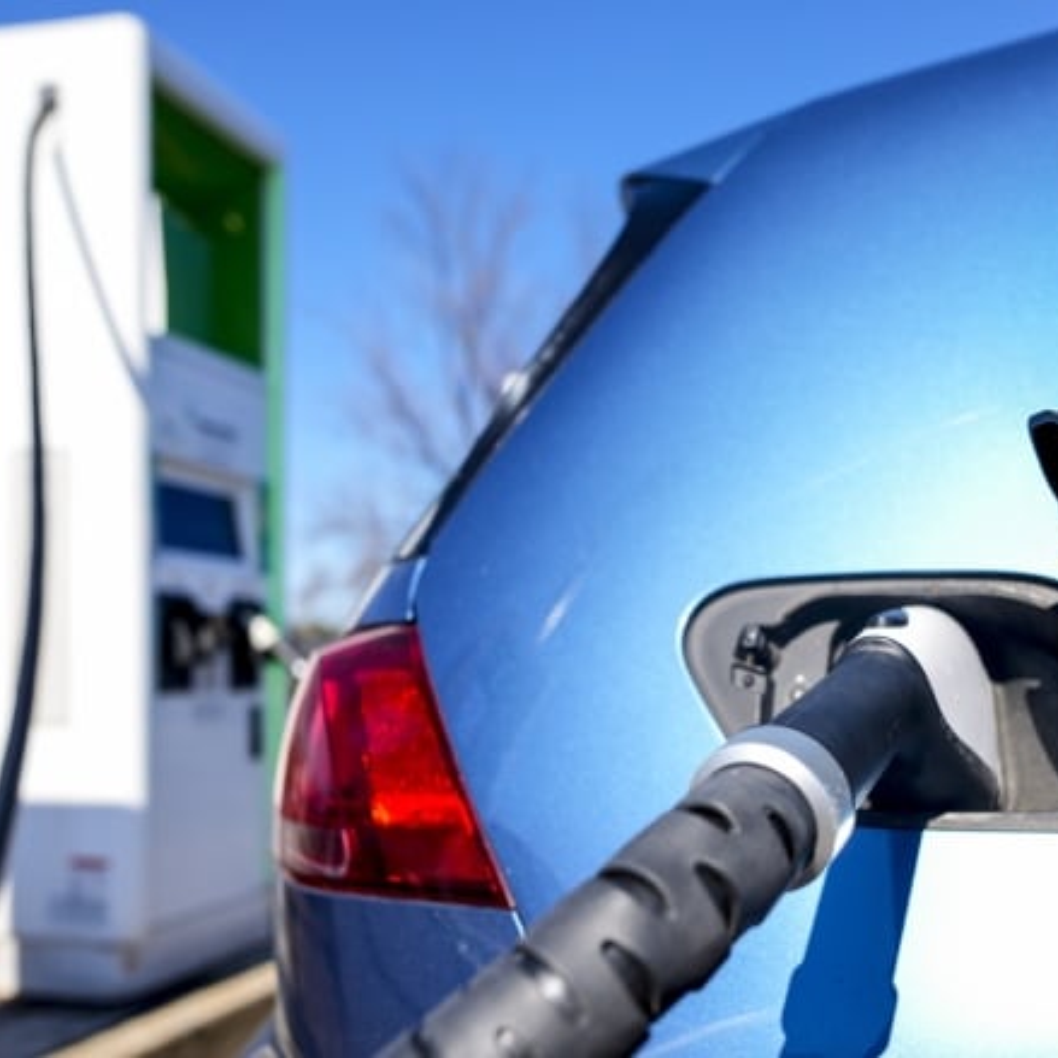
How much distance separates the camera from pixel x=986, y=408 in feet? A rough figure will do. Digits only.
4
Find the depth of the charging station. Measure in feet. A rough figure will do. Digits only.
12
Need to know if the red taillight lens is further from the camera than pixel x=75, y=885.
no
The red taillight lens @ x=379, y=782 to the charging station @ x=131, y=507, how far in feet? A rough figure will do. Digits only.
8
